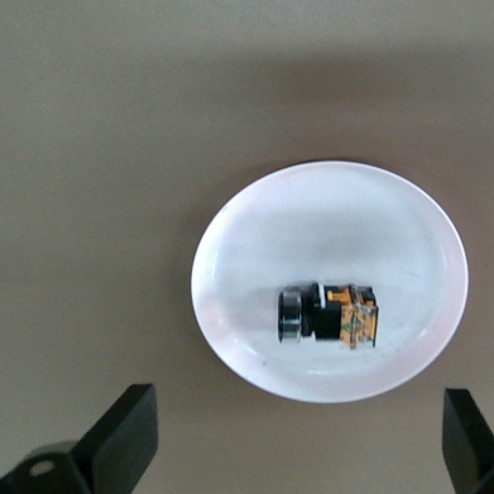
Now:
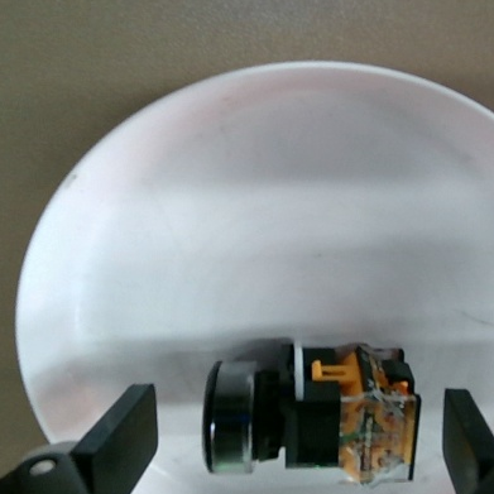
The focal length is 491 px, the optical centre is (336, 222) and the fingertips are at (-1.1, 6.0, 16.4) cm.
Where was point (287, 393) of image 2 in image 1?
[316, 304]
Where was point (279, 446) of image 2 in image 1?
[312, 330]
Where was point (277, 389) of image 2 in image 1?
[311, 303]
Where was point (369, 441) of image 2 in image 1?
[354, 328]
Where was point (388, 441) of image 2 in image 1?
[363, 328]
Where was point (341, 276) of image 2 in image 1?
[342, 250]
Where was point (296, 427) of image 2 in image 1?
[321, 320]
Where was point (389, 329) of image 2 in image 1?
[365, 276]
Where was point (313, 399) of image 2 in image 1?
[328, 308]
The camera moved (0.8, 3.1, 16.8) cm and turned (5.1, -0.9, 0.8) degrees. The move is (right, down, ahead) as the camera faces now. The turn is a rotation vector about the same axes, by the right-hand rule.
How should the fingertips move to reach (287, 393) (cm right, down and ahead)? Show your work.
In image 1: (316, 304)
Lens distortion: small
Without the rotation = (316, 304) rotated by (-5.1, 0.9, -0.8) degrees = (325, 350)
Parallax in y = 350 - 393 = -43 px
Pixels from centre = 350 - 222 = 128 px
Depth = (focal length * move down - pixels from centre * move ahead) / parallax = (491 * 3.1 - 128 * 16.8) / (-43) = (1522.1 - 2150.4) / (-43) = -628.3 / (-43) = 14.6 cm
Right of the camera = (x - centre x) * depth / focal length = (287 - 336) * 14.6 / 491 = -1.5 cm
Down from the camera = (y - centre y) * depth / focal length = (393 - 222) * 14.6 / 491 = 5.1 cm
From the fingertips = (right, down, depth) - fingertips = (-1.5, 5.1, 14.6) - (-1.1, 6.0, 16.4) = (-0.4, -0.9, -1.8) cm
Between the fingers? maybe
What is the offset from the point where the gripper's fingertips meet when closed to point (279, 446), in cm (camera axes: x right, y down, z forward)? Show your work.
In image 1: (312, 330)
Lens distortion: small
Without the rotation = (312, 330) rotated by (-5.1, 0.9, -0.8) degrees = (321, 377)
Parallax in y = 377 - 446 = -69 px
Pixels from centre = 377 - 222 = 155 px
Depth = (focal length * move down - pixels from centre * move ahead) / parallax = (491 * 3.1 - 155 * 16.8) / (-69) = (1522.1 - 2604) / (-69) = -1081.9 / (-69) = 15.7 cm
Right of the camera = (x - centre x) * depth / focal length = (279 - 336) * 15.7 / 491 = -1.8 cm
Down from the camera = (y - centre y) * depth / focal length = (446 - 222) * 15.7 / 491 = 7.2 cm
From the fingertips = (right, down, depth) - fingertips = (-1.8, 7.2, 15.7) - (-1.1, 6.0, 16.4) = (-0.7, 1.2, -0.7) cm
Between the fingers? maybe
